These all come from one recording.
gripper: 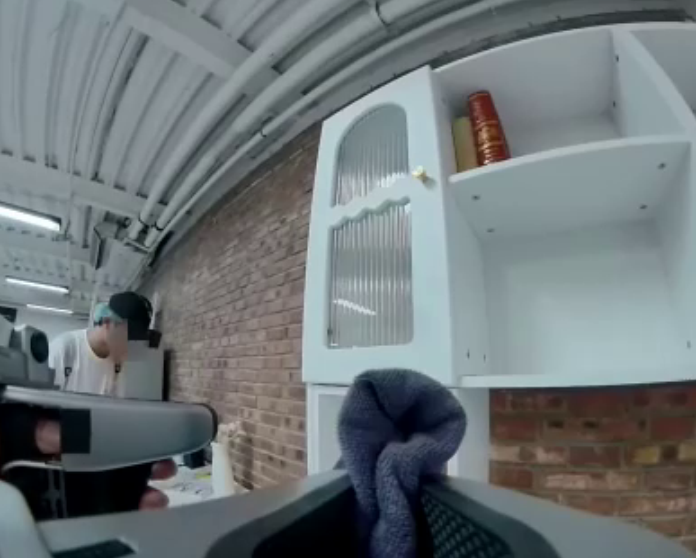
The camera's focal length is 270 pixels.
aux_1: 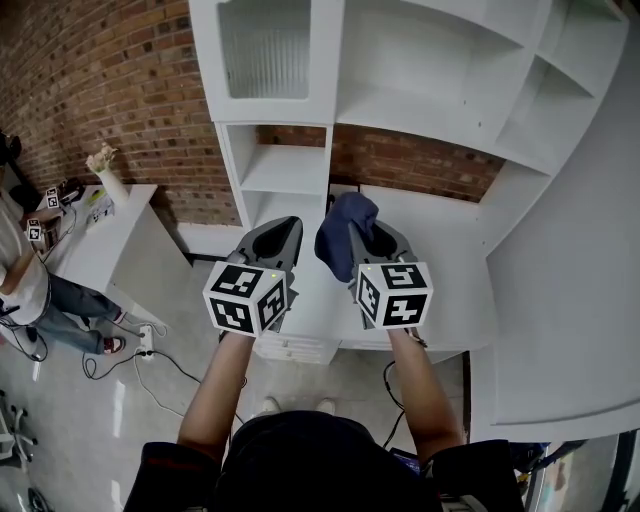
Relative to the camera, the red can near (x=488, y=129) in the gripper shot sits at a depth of 48.2 centimetres.
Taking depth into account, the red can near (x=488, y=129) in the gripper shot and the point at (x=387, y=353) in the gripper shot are 47.8 centimetres apart.
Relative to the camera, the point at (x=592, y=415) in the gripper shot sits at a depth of 37.5 centimetres.
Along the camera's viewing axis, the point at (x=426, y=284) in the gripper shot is 37.7 centimetres out.
